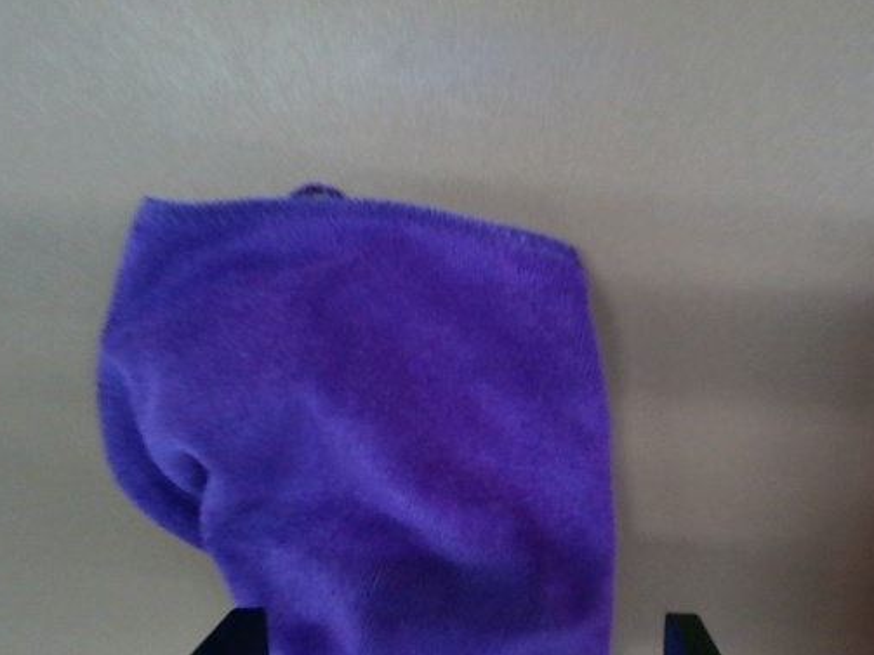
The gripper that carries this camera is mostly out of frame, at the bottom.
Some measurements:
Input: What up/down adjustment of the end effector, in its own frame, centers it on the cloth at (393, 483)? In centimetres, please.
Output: up 3.0 cm
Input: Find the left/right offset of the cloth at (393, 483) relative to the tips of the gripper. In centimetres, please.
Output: left 2.2 cm
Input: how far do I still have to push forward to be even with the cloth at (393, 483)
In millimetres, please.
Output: around 22 mm
